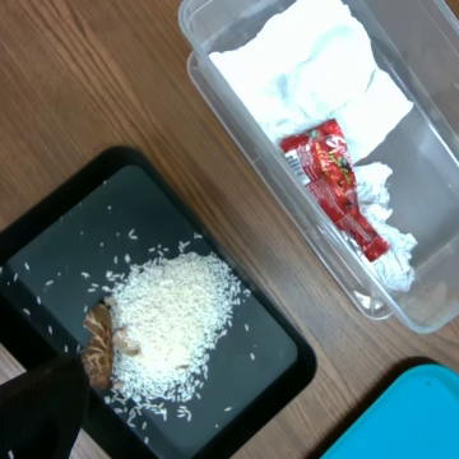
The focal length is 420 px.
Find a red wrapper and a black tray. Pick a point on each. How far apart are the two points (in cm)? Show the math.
Red wrapper: at (315, 151), depth ≈ 37.7 cm
Black tray: at (69, 237), depth ≈ 37.7 cm
Gap in the image plane ≈ 23.8 cm
Depth gap = 37.7 - 37.7 = 0.0 cm
Straight-line distance = √(gap in the image plane² + depth gap²) = √(23.8² + 0.0²) = 23.8 cm
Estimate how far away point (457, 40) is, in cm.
34.1
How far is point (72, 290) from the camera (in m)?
0.376
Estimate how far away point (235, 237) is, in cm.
40.2
